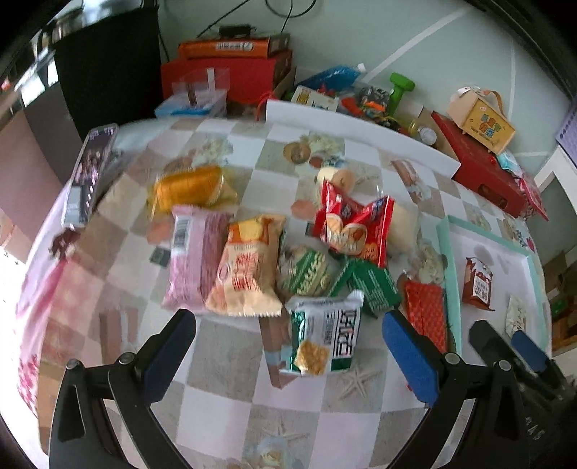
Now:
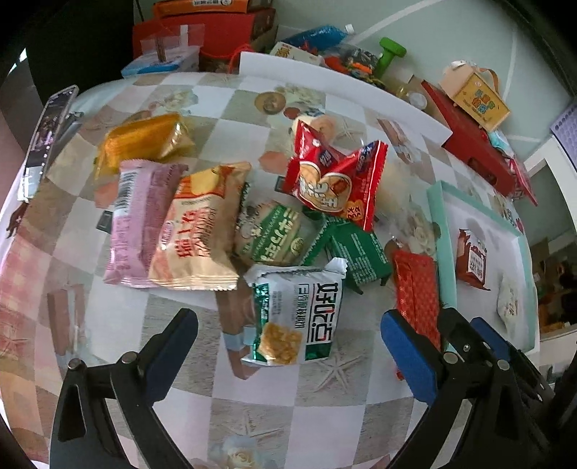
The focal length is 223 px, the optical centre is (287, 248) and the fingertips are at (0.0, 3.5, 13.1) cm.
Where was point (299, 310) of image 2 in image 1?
[327, 331]
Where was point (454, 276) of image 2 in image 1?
[459, 301]
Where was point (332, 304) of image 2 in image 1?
[352, 326]
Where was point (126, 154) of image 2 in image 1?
[176, 199]
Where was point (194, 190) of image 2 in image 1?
[243, 237]
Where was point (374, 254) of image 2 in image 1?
[387, 286]
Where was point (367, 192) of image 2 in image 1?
[380, 237]
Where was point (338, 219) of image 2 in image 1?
[357, 259]
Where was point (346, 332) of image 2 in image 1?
[365, 351]
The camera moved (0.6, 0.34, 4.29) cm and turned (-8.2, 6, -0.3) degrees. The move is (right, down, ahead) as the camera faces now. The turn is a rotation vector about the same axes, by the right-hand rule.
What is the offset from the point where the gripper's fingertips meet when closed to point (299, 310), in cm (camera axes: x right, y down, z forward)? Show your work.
In image 1: (327, 331)
Lens distortion: too large to triangulate
Estimated depth ~ 12.7 cm
Right of the camera ~ 0.7 cm
Down from the camera ~ 3.7 cm
From the fingertips = (right, down, depth) - fingertips = (0.7, 3.7, 12.7) - (0.0, 3.5, 13.1) = (0.7, 0.2, -0.4) cm
Is that point where the fingertips would close? yes
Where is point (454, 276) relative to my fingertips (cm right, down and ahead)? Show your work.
In image 1: (459, 301)
Lens distortion: too large to triangulate
Estimated depth ~ 17.6 cm
Right of the camera ~ 16.8 cm
Down from the camera ~ 2.8 cm
From the fingertips = (right, down, depth) - fingertips = (16.8, 2.8, 17.6) - (0.0, 3.5, 13.1) = (16.8, -0.7, 4.5) cm
Is that point where the fingertips would close? no
